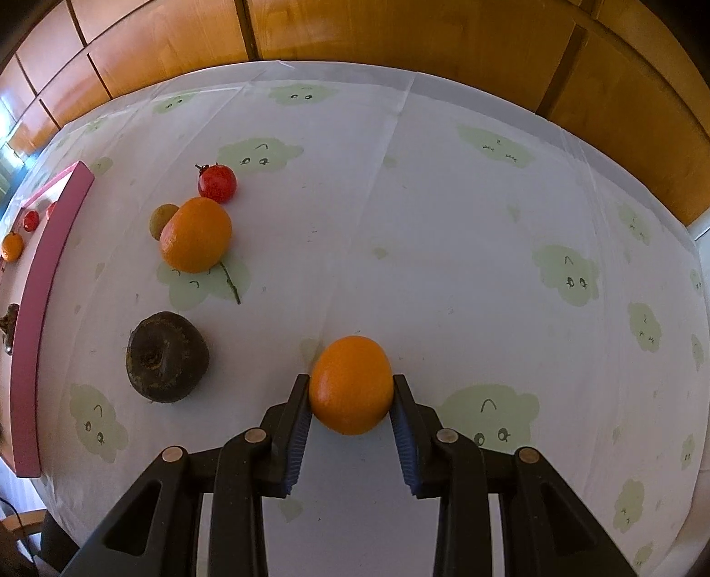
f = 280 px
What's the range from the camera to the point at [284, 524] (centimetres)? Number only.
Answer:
9.3
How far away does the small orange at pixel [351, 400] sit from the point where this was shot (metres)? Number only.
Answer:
0.092
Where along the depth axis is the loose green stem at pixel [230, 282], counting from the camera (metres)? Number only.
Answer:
0.141
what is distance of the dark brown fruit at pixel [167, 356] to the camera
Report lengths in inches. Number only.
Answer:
4.0
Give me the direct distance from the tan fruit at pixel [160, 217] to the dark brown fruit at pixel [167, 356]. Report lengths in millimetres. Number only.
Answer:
89
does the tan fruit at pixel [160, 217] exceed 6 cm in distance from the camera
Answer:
Yes
